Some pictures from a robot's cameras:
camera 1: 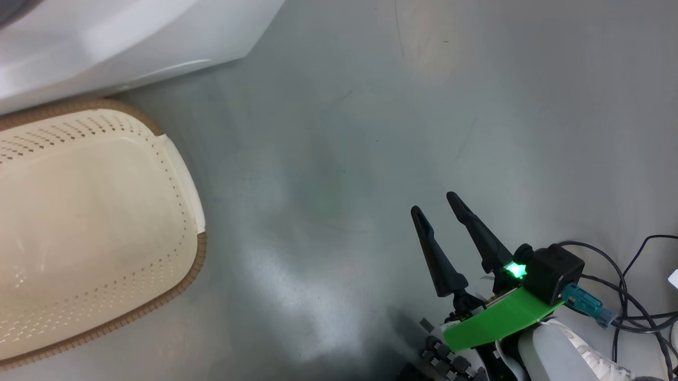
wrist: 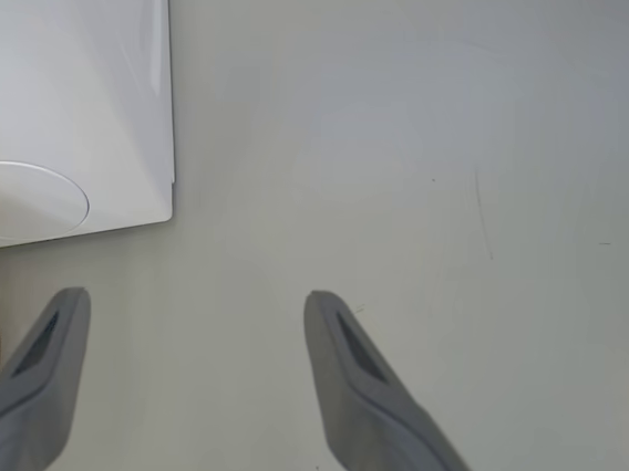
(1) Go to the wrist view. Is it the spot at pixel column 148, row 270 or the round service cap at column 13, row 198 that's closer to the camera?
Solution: the round service cap at column 13, row 198
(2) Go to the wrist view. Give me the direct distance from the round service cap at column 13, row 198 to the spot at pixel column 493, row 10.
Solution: 43.2 centimetres
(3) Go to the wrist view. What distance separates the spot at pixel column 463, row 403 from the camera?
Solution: 36.0 centimetres
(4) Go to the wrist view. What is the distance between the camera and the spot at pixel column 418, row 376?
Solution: 36.7 centimetres
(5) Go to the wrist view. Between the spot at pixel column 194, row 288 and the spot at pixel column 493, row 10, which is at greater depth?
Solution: the spot at pixel column 493, row 10
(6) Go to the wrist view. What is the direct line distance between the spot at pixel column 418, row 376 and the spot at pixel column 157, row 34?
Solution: 32.9 centimetres
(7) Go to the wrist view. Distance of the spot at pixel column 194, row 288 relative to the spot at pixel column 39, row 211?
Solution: 13.0 centimetres
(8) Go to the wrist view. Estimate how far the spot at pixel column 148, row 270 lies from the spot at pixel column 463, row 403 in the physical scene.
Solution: 23.0 centimetres
